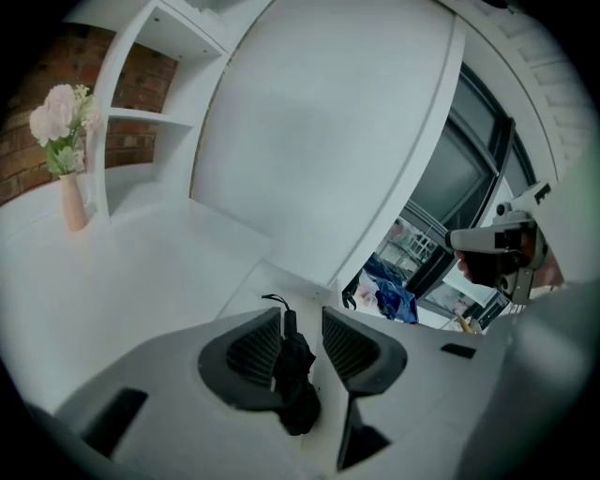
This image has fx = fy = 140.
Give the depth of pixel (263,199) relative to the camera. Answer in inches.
Depth: 28.4 in.
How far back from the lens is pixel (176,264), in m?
Approximately 0.226 m.
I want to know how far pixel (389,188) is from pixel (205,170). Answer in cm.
100.4 cm
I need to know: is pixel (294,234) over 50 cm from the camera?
yes
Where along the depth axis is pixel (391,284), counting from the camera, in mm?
Looks like 1115 mm.
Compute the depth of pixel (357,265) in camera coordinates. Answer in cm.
The camera is 78.2 cm from pixel (357,265).
